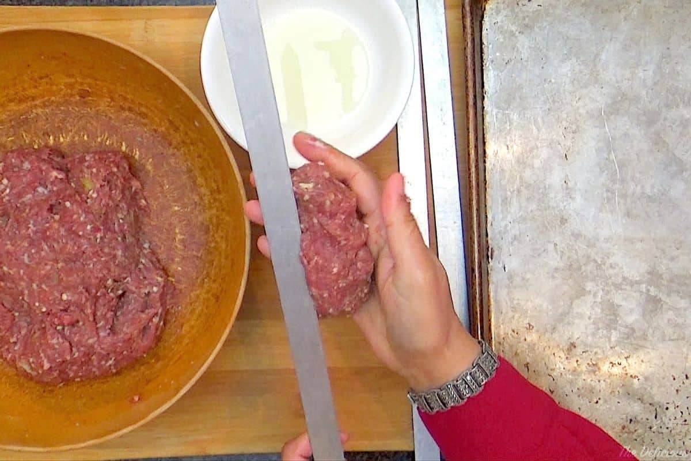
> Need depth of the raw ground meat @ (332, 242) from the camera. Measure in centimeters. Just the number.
62.9
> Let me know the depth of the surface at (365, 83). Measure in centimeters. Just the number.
71.3
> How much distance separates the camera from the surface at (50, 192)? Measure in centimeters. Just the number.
65.7
